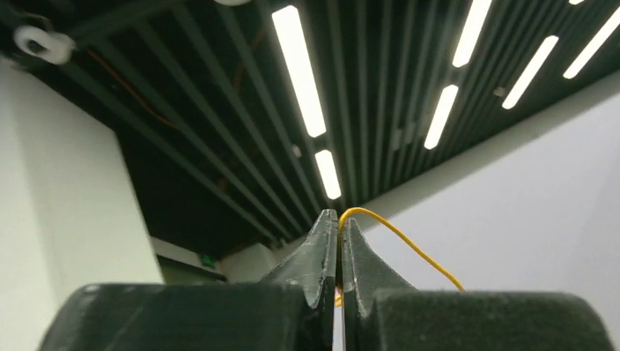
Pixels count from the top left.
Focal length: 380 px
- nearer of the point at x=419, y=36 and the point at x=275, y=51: point at x=275, y=51
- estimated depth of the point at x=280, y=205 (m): 2.94
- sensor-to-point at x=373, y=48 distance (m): 1.86
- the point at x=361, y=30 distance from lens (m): 1.73
